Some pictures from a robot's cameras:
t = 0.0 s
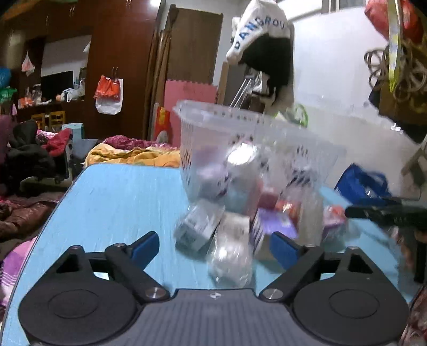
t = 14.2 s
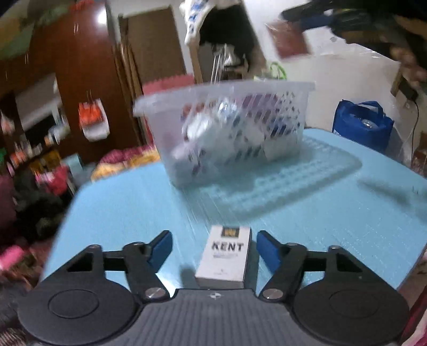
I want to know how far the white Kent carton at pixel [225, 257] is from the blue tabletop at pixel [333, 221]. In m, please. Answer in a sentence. The white Kent carton at pixel [225, 257] and the blue tabletop at pixel [333, 221] are 0.128 meters apart.
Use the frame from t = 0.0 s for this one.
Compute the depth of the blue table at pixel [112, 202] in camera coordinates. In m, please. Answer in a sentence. The camera is separated from the blue table at pixel [112, 202] by 0.241 meters.
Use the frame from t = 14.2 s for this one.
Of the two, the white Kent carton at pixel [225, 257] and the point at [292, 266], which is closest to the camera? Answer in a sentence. Between the white Kent carton at pixel [225, 257] and the point at [292, 266], the one closer to the camera is the point at [292, 266].
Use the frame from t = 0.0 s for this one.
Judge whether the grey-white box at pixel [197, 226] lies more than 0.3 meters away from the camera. no
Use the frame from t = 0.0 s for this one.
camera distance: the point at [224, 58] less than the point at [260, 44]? no
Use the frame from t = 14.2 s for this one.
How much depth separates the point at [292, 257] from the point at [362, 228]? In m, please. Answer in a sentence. Along the optical axis, the point at [362, 228] is offset behind the point at [292, 257] by 0.075 meters.
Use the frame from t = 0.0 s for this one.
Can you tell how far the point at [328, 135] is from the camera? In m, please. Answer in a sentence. The distance between the camera and the point at [328, 135] comes out to 0.900 meters.
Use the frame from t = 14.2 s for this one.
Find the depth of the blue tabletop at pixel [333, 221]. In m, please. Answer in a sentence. The camera is separated from the blue tabletop at pixel [333, 221] by 0.180 meters.
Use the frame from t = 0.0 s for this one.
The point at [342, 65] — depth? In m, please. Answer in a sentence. The estimated depth of the point at [342, 65] from the camera is 0.728 meters.
